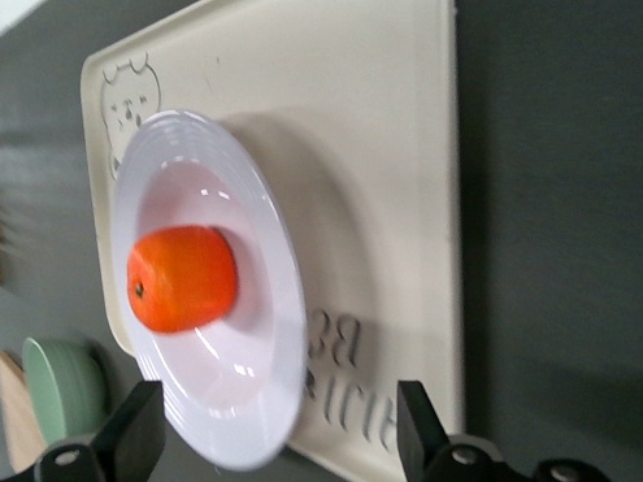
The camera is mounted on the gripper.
Input: How far is the surface at (508, 239) from me, looking through this camera?
Output: 19.7 centimetres.
Input: I'm trying to figure out if the surface at (103, 95) or the surface at (205, 100) is closer to the camera. Which?
Output: The surface at (205, 100) is in front.
Input: Depth of the surface at (38, 208) from the viewer?
Output: 64.0 centimetres, roughly.
